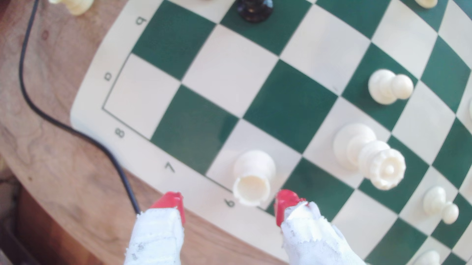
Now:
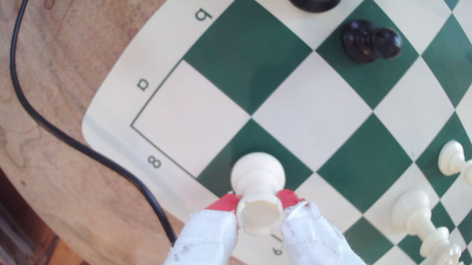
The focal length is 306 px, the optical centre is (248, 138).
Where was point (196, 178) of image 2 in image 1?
[150, 140]
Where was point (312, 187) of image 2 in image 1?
[243, 132]
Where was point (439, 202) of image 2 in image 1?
[392, 136]
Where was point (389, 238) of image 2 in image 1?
[343, 181]
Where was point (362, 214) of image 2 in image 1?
[301, 155]
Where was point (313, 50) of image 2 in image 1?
[217, 23]
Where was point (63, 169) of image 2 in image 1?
[59, 157]
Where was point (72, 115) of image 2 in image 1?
[64, 111]
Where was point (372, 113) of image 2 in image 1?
[279, 59]
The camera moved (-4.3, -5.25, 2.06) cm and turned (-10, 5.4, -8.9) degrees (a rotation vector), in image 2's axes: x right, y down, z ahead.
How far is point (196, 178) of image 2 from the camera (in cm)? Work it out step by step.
Same point in image 1: (150, 140)
Lens distortion: small
With the camera's turn undone = (150, 140) rotated by (10, -5.4, 8.9) degrees = (120, 67)
Shift in y = 67 - 178 = -111 px
Pixels from centre = 67 - 138 = -71 px
Depth = (focal length × move down - pixels from centre × move ahead) / shift = (306 × (-5.25) - (-71) × 2.06) / (-111) = (-1606.5 - (-146.26)) / (-111) = -1460.24 / (-111) = 13.2 cm
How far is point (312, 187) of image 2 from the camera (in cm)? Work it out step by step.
Same point in image 1: (243, 132)
Lens distortion: small
With the camera's turn undone = (243, 132) rotated by (10, -5.4, 8.9) degrees = (219, 75)
Shift in y = 75 - 187 = -112 px
Pixels from centre = 75 - 138 = -63 px
Depth = (focal length × move down - pixels from centre × move ahead) / shift = (306 × (-5.25) - (-63) × 2.06) / (-112) = (-1606.5 - (-129.78)) / (-112) = -1476.72 / (-112) = 13.2 cm
